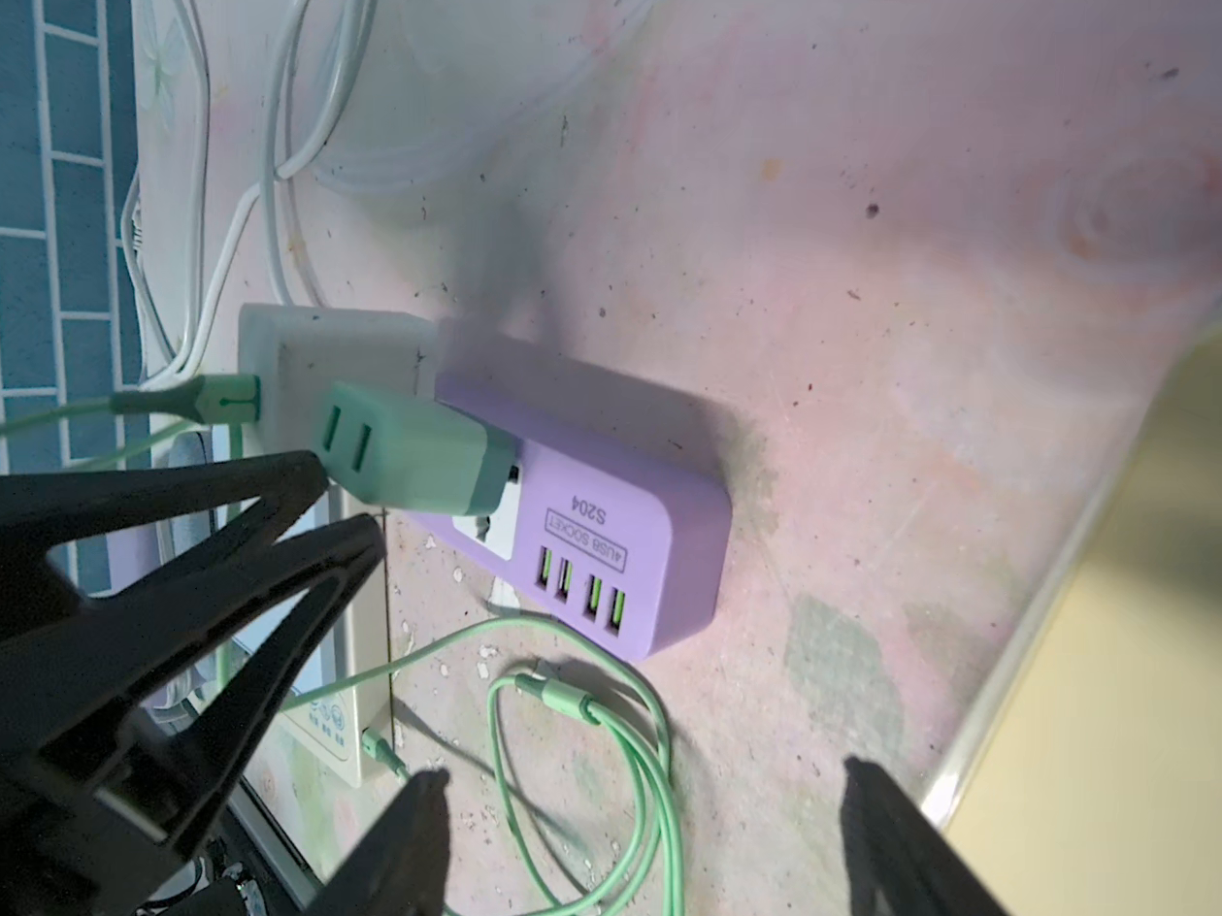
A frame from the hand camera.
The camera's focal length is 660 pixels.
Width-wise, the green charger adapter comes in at 1.2 in.
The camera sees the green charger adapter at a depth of 7.5 in.
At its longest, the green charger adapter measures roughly 2.3 in.
